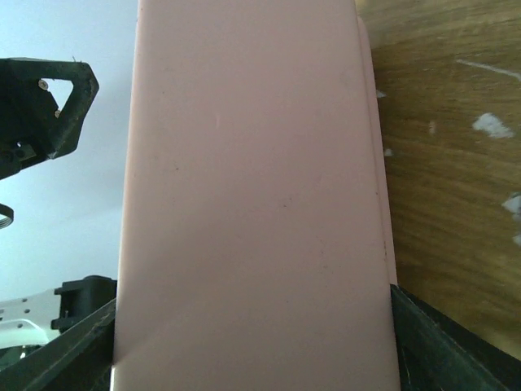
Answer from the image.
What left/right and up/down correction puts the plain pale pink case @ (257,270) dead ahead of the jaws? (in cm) 0.2 centimetres to the left; 2.1 centimetres up
